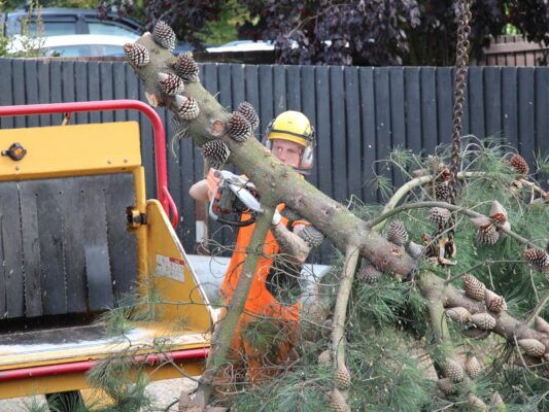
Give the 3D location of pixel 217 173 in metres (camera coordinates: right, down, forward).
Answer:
(-0.20, -0.11, 5.97)

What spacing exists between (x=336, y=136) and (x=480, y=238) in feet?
32.1

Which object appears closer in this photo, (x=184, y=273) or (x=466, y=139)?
(x=184, y=273)

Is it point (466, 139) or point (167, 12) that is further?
point (167, 12)

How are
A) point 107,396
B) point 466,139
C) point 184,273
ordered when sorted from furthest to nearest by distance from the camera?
point 466,139, point 184,273, point 107,396

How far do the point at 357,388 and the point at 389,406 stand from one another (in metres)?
0.11

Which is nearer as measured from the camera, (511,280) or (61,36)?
(511,280)

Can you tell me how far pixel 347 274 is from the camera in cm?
555

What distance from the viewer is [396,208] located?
220 inches

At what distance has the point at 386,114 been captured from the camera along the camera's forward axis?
15.3m

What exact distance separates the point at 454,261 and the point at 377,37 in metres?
12.2

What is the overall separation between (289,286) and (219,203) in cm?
43

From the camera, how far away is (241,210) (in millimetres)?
6007

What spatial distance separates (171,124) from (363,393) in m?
1.29

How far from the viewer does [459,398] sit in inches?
208

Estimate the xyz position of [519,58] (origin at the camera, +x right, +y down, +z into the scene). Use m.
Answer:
(3.32, -2.00, 23.32)

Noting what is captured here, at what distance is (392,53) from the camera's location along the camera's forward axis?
1904 cm

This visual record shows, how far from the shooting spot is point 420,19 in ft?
61.1

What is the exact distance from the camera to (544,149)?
49.4 ft

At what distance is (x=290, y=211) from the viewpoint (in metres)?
5.84

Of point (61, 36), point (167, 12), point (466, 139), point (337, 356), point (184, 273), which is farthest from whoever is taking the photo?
point (61, 36)

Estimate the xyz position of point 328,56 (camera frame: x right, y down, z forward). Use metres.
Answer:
(0.56, -1.57, 18.02)

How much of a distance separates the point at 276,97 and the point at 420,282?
9.63 meters
